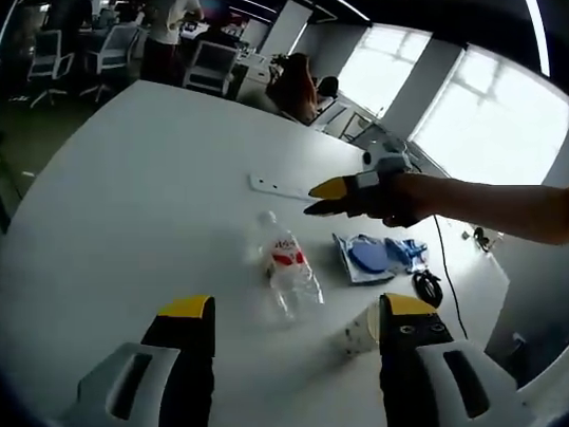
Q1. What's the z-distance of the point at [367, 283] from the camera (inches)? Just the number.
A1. 15.9

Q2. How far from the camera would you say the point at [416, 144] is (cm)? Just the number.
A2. 244.6

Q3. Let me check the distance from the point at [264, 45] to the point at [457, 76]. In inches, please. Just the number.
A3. 179.7

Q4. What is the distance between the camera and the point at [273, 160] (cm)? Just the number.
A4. 61.2

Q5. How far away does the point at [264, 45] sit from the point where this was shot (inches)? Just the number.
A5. 175.0

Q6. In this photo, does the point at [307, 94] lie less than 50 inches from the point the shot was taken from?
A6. nope

